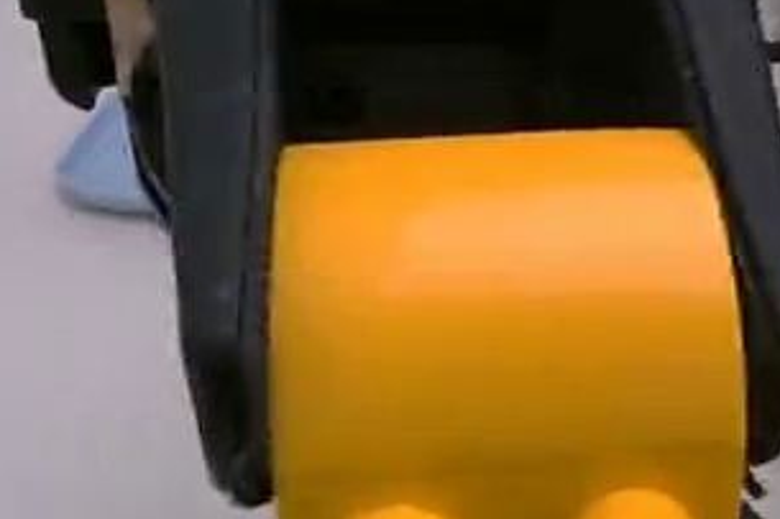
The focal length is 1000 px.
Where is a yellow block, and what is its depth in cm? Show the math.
Location: (502, 328)
Edge pixels: (274, 458), (742, 458)
Apparent size = 742 − 274 = 468 px
Real size ≈ 3.1 cm
Depth = focal length × real size / apparent size = 1000 × 3.1 / 468 = 6.6 cm
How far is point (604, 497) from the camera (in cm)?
6.6
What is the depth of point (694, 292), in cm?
6.7
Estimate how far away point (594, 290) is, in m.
0.07
